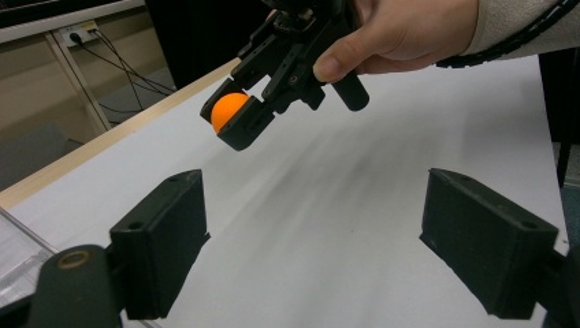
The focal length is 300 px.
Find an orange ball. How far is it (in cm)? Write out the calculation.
Pixel: (230, 103)
Endpoints: (212, 122), (239, 93)
Span in pixels = √((239 − 212)² + (122 − 93)²) = 40 px
Physical span ≈ 3.1 cm
Depth = focal length × physical span ÷ span in pixels = 300 × 3.1 ÷ 40 = 23.2 cm
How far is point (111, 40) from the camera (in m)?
1.276
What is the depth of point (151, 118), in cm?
51.4
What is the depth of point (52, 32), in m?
1.103
